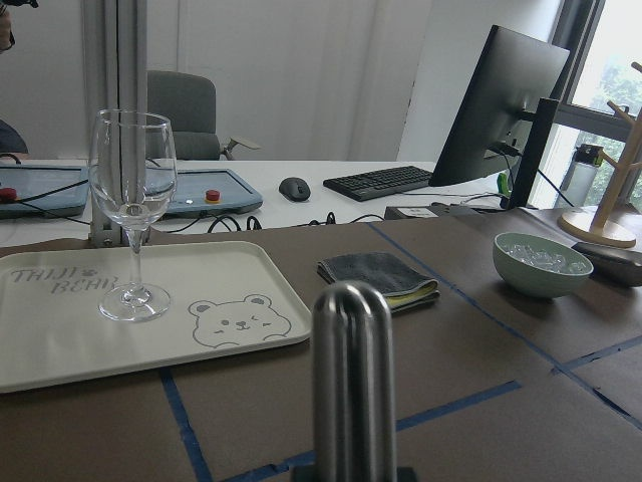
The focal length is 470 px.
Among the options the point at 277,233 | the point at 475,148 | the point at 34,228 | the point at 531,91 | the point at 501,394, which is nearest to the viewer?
the point at 501,394

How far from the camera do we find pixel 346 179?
1378 mm

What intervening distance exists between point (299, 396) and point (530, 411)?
0.223 metres

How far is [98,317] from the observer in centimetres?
46.5

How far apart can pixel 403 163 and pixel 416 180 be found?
0.266 m

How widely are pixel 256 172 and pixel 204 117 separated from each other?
1.013 meters

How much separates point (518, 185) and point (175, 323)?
923 mm

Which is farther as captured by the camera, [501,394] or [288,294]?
[288,294]

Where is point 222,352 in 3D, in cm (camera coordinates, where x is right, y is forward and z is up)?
(-9.2, 43.2, -10.1)

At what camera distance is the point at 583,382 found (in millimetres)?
500

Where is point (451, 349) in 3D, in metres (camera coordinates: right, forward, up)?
(0.143, 0.514, -0.117)

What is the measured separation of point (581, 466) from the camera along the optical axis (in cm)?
39.3

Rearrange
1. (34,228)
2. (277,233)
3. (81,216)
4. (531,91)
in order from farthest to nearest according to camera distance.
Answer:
(531,91), (81,216), (34,228), (277,233)

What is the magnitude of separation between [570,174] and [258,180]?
850 mm

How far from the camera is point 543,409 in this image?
451 mm

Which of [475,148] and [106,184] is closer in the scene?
[106,184]

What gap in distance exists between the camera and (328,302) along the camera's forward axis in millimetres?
110

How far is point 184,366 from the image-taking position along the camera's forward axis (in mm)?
424

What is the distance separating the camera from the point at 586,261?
666mm

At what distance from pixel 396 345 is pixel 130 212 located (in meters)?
0.301

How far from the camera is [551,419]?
0.440 m

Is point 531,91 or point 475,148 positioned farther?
point 531,91

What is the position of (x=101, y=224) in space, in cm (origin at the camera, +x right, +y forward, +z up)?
(-27.5, 58.4, 2.4)
